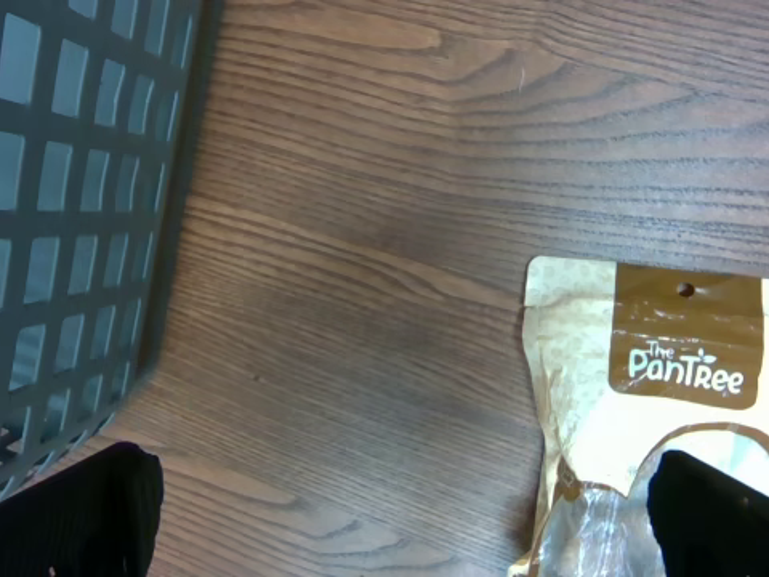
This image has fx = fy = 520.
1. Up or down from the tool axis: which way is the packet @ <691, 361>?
In gripper coordinates, the vertical direction toward the packet @ <691, 361> is down.
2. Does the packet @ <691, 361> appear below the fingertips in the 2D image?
No.
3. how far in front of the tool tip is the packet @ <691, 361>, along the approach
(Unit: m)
In the gripper's forward direction, the gap from the tips to the packet @ <691, 361> measures 0.136 metres.
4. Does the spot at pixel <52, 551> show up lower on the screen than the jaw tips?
Yes.
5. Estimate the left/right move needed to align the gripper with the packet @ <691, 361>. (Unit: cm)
To be in line with the packet @ <691, 361>, the fingertips should slide 13.9 centimetres right.
